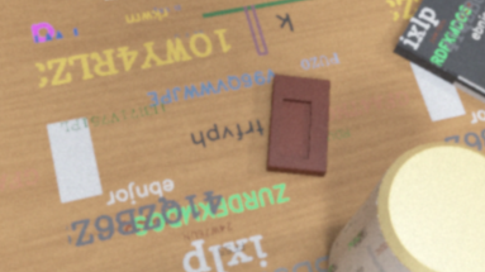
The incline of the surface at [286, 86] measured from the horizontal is 0 deg.
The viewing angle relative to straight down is 24 deg.
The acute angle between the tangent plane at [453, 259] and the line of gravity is 90 deg.
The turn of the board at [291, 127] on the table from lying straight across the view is 85 deg.
